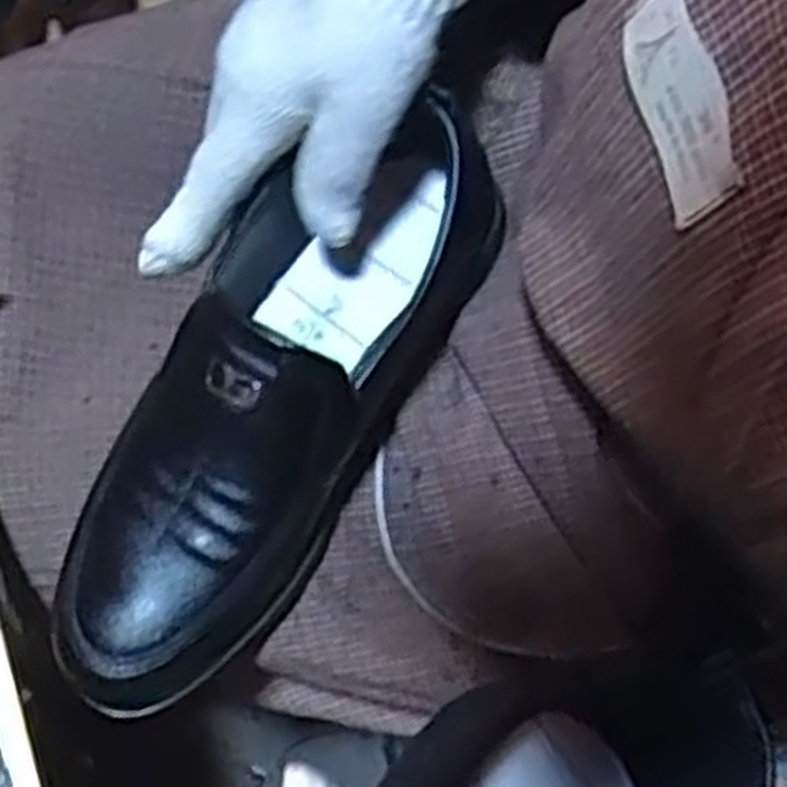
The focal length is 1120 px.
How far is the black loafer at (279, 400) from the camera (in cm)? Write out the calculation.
Opposite edges: (446, 95), (92, 709)
True span: about 27.6 cm
Span in pixels = sqrt((446 - 92)^2 + (709 - 95)^2) = 709 px
Depth = focal length * true span / span in pixels = 1120 * 27.6 / 709 = 43.6 cm
